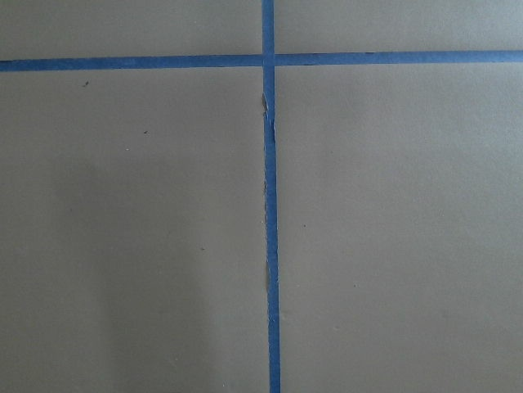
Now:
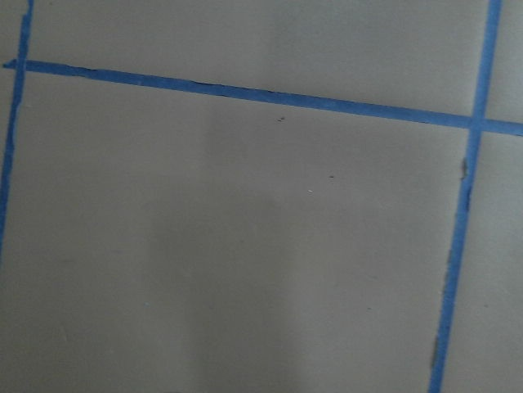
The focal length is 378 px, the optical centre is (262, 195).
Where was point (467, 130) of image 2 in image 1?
[260, 68]
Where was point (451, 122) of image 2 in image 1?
[244, 62]
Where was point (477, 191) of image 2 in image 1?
[279, 123]
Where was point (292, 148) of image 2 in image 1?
[103, 110]
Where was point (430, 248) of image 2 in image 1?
[247, 183]
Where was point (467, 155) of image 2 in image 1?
[264, 92]
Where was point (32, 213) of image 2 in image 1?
out of view
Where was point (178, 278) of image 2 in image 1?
[19, 255]
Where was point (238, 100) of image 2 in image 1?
[40, 71]
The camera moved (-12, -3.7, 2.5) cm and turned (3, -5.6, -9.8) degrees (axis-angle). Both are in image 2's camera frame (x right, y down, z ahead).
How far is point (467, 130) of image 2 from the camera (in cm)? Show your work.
Match in image 1: (260, 68)
Lens distortion: small
Without the rotation = (260, 68) rotated by (-3, 5.6, 9.8) degrees = (316, 93)
Shift in x = 316 − 467 = -151 px
Pixels from centre = 316 − 262 = 54 px
Depth = (focal length × move right − pixels from centre × move ahead) / shift = (378 × (-12) − 54 × 2.5) / (-151) = (-4536 − 135) / (-151) = -4671 / (-151) = 30.9 cm
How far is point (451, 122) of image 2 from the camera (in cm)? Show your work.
Match in image 1: (244, 62)
Lens distortion: small
Without the rotation = (244, 62) rotated by (-3, 5.6, 9.8) degrees = (302, 85)
Shift in x = 302 − 451 = -149 px
Pixels from centre = 302 − 262 = 40 px
Depth = (focal length × move right − pixels from centre × move ahead) / shift = (378 × (-12) − 40 × 2.5) / (-149) = (-4536 − 100) / (-149) = -4636 / (-149) = 31.1 cm
